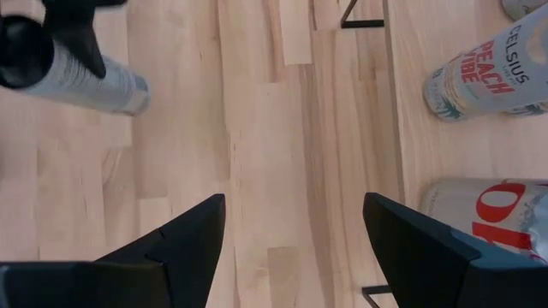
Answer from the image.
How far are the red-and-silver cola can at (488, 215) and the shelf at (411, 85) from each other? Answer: roughly 14.0 centimeters
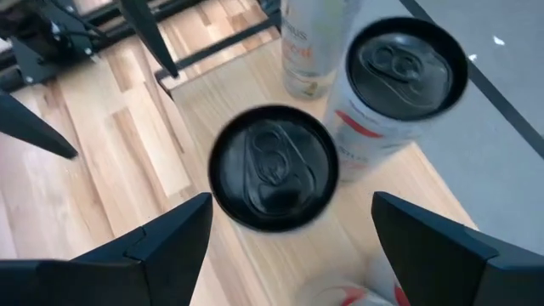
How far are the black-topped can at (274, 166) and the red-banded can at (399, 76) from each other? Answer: roughly 7.0 centimeters
